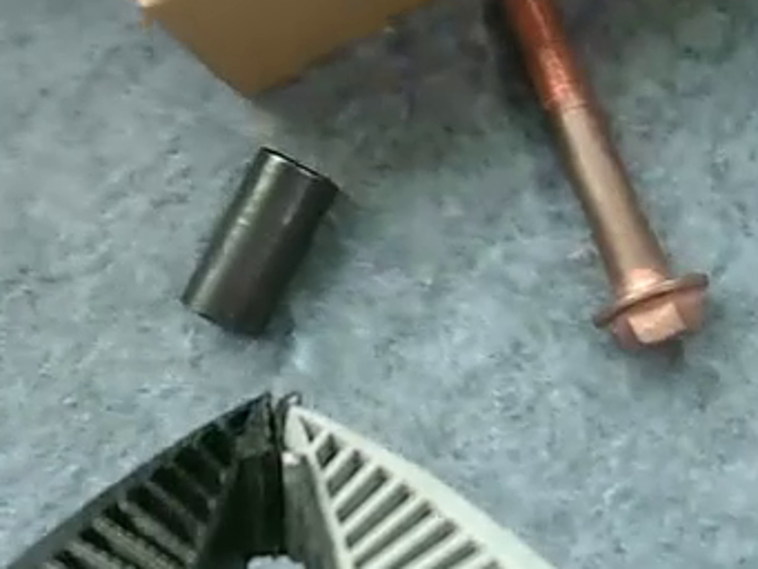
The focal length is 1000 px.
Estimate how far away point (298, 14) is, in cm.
18.3
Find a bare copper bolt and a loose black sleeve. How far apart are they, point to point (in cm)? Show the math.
Bare copper bolt: at (594, 170), depth ≈ 18.0 cm
Loose black sleeve: at (261, 241), depth ≈ 19.0 cm
Difference in the image plane ≈ 6.2 cm
Depth difference = 19.0 − 18.0 = 1.0 cm
Straight-line distance = √(difference in the image plane² + depth difference²) = √(6.2² + 1.0²) = 6.3 cm
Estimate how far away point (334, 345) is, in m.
0.20
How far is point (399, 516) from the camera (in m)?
0.10
